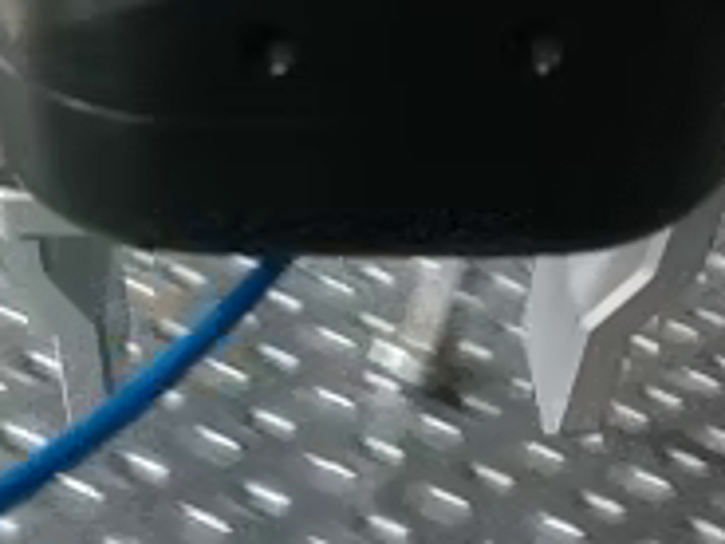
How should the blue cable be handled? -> Grip it gently and avoid kinking it or pulling it hard.
does the spot at pixel (321, 431) sit closer to the lens than the spot at pixel (155, 506) does
True or false? -> false
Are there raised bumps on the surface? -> Yes, many
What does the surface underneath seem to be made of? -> Metal
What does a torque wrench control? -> How tightly a fastener is turned
